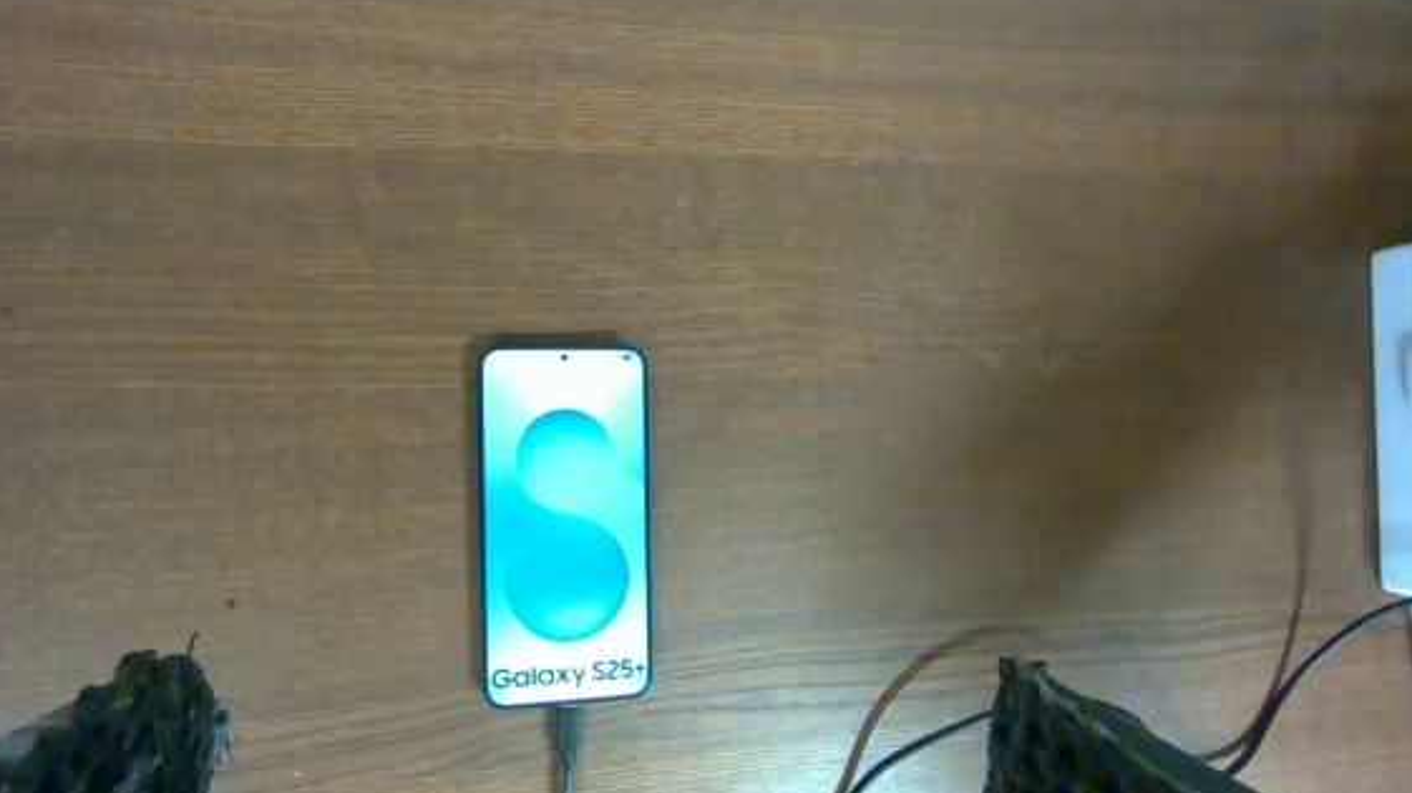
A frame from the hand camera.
What's the phone's width?
(A) 32 cm
(B) 68 cm
(C) 7 cm
(D) 15 cm
(C) 7 cm
If you measured the phone with a tape, what would you get along its longest side?
(A) 25 cm
(B) 10 cm
(C) 16 cm
(D) 6 cm
(C) 16 cm
Where along the depth axis is the phone, counting from the camera?
(A) 36 cm
(B) 59 cm
(A) 36 cm
